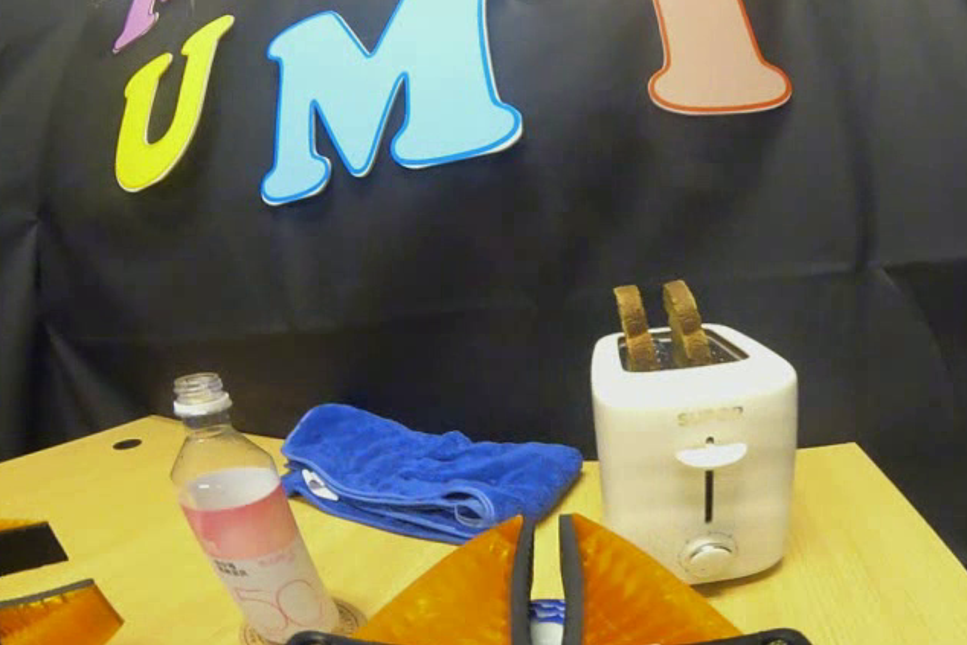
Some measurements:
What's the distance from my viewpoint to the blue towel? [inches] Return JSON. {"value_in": 18.0}
